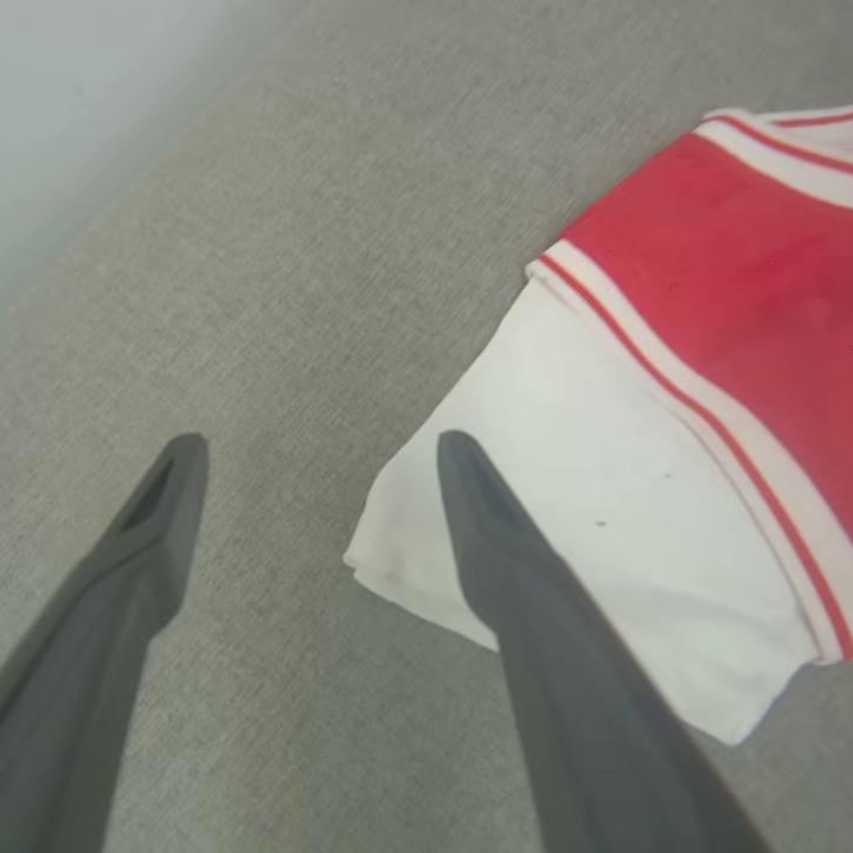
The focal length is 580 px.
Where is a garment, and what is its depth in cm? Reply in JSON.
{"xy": [777, 398], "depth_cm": 17.9}
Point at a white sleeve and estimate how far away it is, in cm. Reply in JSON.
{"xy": [614, 475], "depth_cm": 19.4}
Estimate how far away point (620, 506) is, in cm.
19.1
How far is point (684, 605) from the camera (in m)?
0.180
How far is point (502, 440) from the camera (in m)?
0.201
